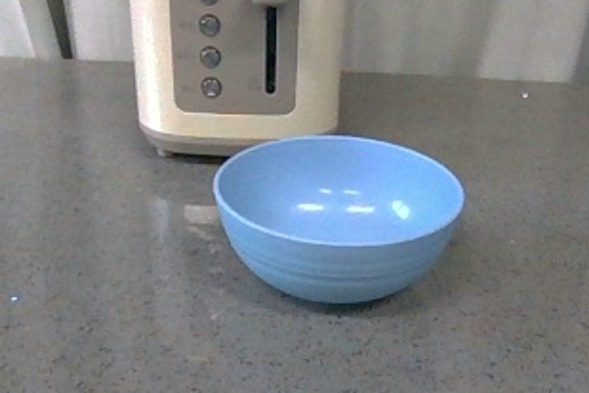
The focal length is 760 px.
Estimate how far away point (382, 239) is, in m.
0.466
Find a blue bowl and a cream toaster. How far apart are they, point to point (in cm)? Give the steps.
Blue bowl: at (338, 218), depth ≈ 47.7 cm
Cream toaster: at (239, 12), depth ≈ 49.6 cm
Gap across the image ≈ 15.1 cm
Depth gap = 49.6 - 47.7 = 1.9 cm
Straight-line distance = √(gap across the image² + depth gap²) = √(15.1² + 1.9²) = 15.2 cm
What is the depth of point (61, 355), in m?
0.367
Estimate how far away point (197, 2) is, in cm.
49.2
